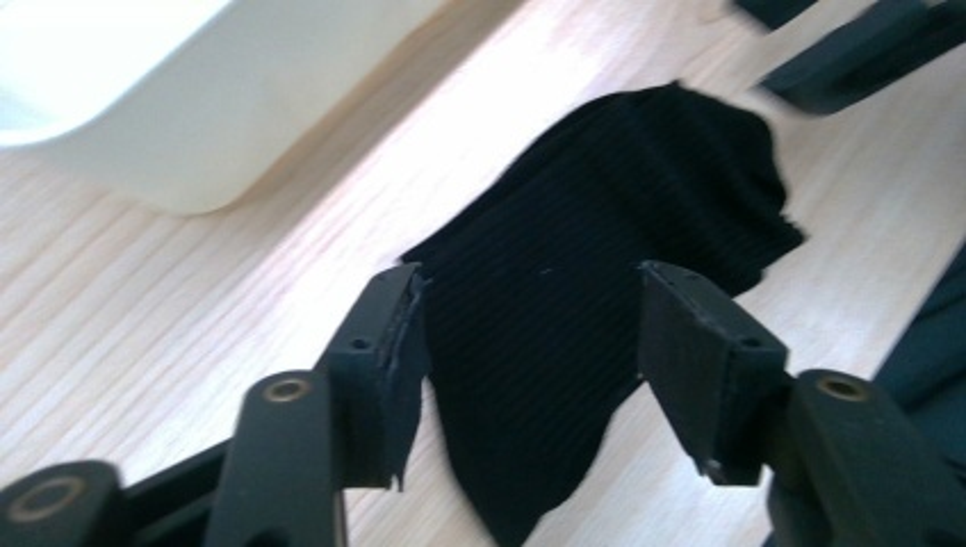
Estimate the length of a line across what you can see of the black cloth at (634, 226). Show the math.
Physical span ≈ 15.9 cm
Edge pixels: (441, 420), (749, 112)
Span in the image = √((749 − 441)² + (420 − 112)²) = 436 px
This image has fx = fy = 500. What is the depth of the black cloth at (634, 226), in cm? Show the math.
Distance from the camera = focal length × physical span ÷ span in the image = 500 × 15.9 ÷ 436 = 18.2 cm
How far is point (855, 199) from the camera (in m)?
0.194
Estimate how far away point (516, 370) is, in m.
0.169
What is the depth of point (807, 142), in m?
0.198
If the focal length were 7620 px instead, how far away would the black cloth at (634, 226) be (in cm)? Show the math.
Distance from the camera = focal length × physical span ÷ span in the image = 7620 × 15.9 ÷ 436 = 277.9 cm
